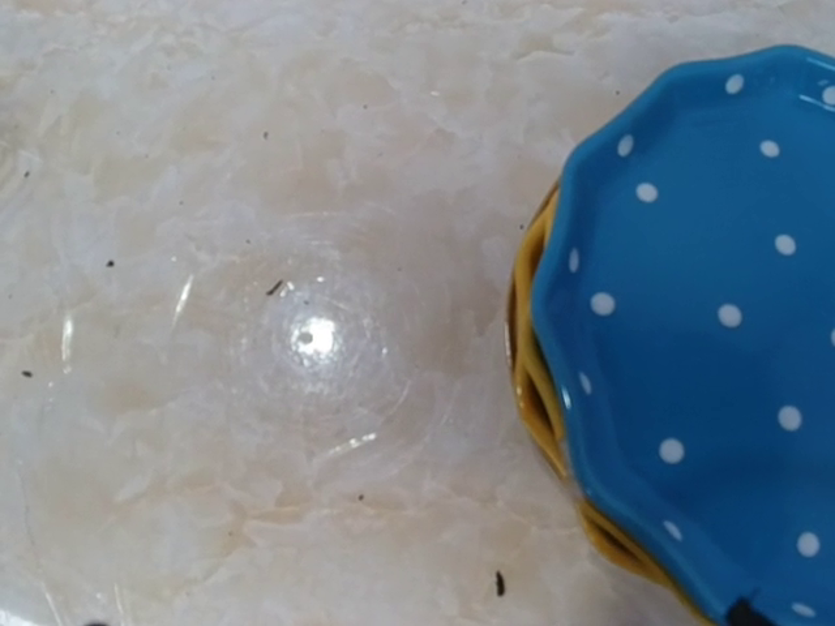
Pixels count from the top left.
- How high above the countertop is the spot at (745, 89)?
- 2.5 inches
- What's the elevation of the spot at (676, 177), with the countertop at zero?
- 2.3 inches
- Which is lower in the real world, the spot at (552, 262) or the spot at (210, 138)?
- the spot at (210, 138)
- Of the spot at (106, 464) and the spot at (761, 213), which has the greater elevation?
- the spot at (761, 213)
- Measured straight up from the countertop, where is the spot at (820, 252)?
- 2.5 inches
